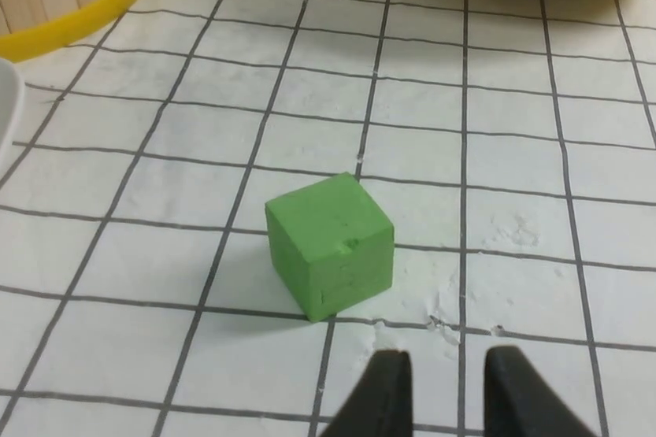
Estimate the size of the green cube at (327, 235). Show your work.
True size: about 4.6 cm
Edge pixels: (305, 187), (359, 301)
Apparent size = sqrt((359 - 305)^2 + (301 - 187)^2) = 126 px
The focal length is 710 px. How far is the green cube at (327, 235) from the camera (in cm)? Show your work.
Depth = focal length * true size / apparent size = 710 * 4.6 / 126 = 25.9 cm
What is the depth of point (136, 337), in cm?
24.9
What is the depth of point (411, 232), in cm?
29.5
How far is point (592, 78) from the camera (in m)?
0.386
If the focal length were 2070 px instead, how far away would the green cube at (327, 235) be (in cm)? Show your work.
Depth = focal length * true size / apparent size = 2070 * 4.6 / 126 = 75.6 cm
